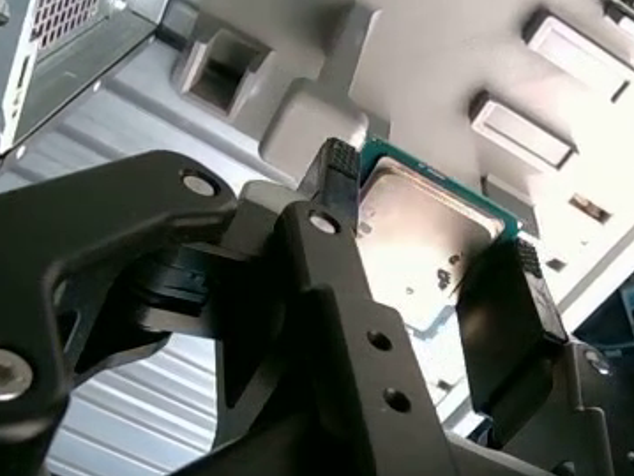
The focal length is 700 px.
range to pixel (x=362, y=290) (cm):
10.1
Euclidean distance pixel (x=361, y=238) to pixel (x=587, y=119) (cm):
25.7
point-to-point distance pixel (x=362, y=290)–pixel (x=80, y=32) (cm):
24.4
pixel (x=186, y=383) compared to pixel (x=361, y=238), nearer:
pixel (x=361, y=238)
